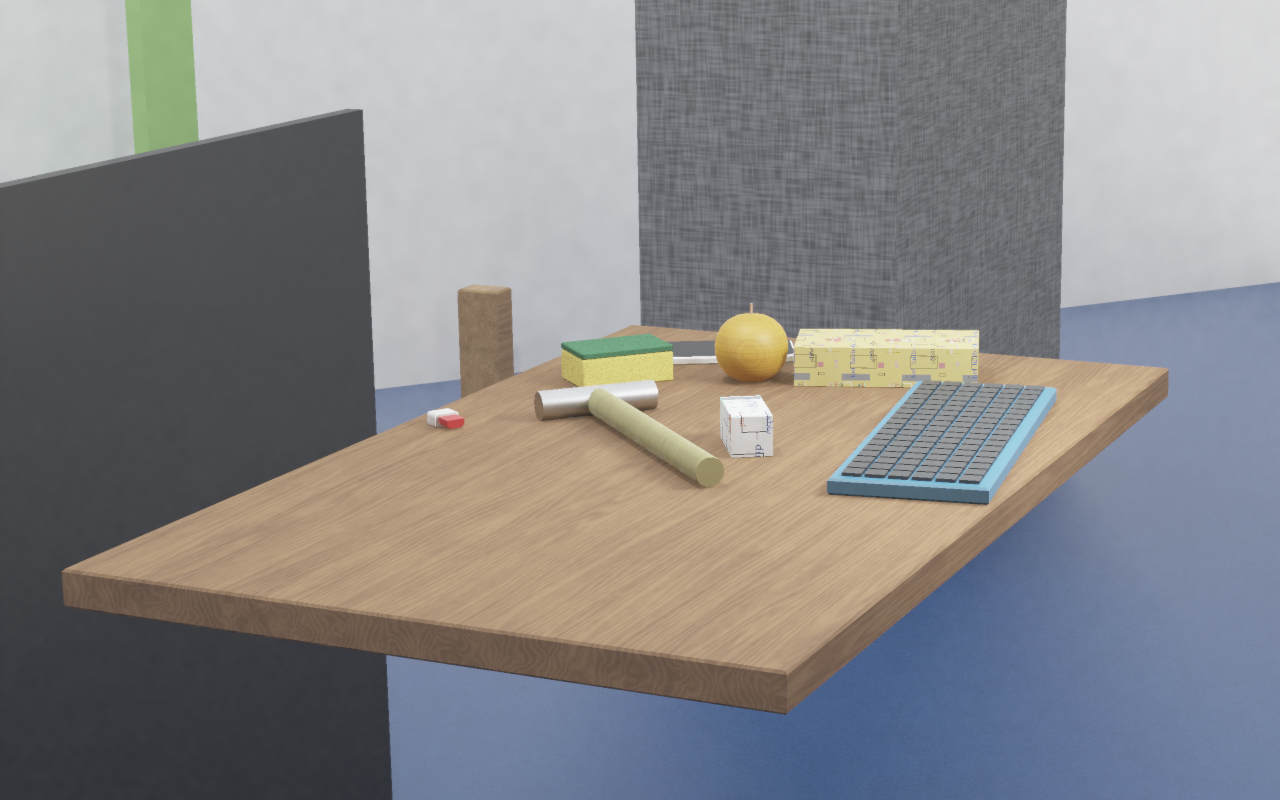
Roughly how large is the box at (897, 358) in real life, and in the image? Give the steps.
Actual size ≈ 17.2 cm
Endpoints: (794, 358), (978, 358)
Size in pixels = 978 − 794 = 184 px
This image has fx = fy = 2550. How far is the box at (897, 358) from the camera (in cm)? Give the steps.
Depth = focal length × actual size / size in pixels = 2550 × 17.2 / 184 = 238.4 cm
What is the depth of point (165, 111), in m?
4.466
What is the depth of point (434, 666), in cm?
358.8
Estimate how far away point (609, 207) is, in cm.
543.0
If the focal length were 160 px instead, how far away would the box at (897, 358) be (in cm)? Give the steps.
Depth = focal length × actual size / size in pixels = 160 × 17.2 / 184 = 15.0 cm
